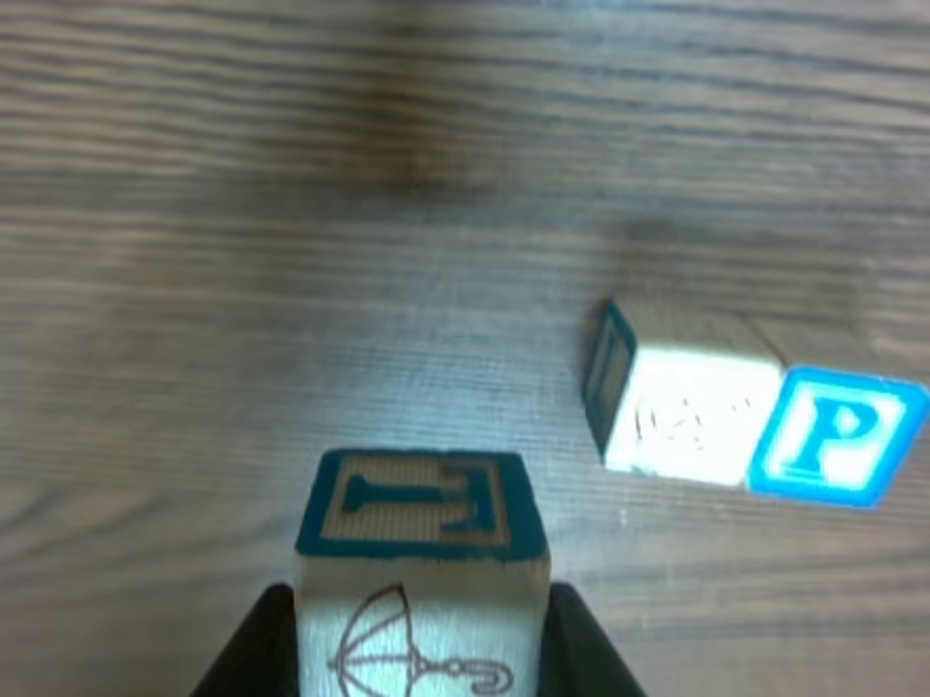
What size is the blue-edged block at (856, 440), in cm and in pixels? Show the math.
Actual size ≈ 3.0 cm
Edges: (767, 426), (909, 449)
Size in pixels = √((909 - 767)² + (449 - 426)²) = 144 px
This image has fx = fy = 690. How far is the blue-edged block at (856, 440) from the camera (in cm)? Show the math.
Distance from the camera = focal length · actual size / size in pixels = 690 · 3.0 / 144 = 14.4 cm
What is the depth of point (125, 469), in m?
0.195
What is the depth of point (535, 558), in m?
0.079
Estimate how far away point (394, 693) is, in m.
0.081
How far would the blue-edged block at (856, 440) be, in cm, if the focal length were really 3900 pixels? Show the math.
Distance from the camera = focal length · actual size / size in pixels = 3900 · 3.0 / 144 = 81.2 cm
